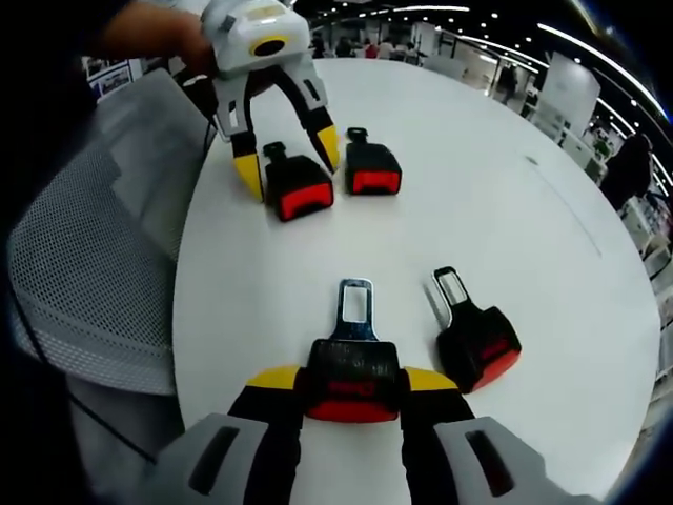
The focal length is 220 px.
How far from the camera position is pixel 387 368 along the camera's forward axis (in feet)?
0.338

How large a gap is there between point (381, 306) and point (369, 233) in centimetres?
6.7

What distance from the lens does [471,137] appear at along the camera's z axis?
1.089 feet

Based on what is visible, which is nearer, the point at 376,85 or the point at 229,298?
the point at 229,298

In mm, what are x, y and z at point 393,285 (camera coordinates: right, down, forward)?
(38, 19, 163)

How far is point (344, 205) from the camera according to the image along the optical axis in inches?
8.13

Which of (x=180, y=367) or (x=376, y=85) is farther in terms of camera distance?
(x=376, y=85)

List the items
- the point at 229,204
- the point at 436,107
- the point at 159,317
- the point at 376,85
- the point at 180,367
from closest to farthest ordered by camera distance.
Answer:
the point at 180,367 < the point at 159,317 < the point at 229,204 < the point at 436,107 < the point at 376,85

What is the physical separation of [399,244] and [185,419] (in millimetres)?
222

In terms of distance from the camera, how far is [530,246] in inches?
7.47

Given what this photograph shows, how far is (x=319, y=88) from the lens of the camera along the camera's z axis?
16.5 cm

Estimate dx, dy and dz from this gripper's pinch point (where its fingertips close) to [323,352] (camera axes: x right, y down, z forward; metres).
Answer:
(-0.014, -0.013, -0.015)

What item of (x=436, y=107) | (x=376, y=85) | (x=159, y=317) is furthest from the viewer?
(x=376, y=85)

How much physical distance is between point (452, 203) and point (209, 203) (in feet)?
0.876

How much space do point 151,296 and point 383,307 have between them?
0.205m

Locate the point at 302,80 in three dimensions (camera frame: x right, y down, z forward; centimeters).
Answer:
(-3.8, -16.9, 15.6)

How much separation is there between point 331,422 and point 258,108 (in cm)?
54.1

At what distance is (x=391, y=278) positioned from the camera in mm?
166

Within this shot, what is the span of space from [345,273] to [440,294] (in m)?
0.074

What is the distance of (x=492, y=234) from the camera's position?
196mm

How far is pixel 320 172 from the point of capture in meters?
0.189

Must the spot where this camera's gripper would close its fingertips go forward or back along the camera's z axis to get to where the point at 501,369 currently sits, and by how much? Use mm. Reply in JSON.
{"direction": "back", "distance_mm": 23}

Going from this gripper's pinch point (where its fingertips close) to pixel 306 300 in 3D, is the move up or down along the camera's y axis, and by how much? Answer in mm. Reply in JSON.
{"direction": "up", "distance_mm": 33}

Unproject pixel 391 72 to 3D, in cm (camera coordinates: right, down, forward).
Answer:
(22.1, -84.2, 71.3)

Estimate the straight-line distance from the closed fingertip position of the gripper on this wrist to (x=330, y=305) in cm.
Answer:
4.3

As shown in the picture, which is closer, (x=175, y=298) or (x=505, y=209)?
(x=175, y=298)

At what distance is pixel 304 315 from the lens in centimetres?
14.9
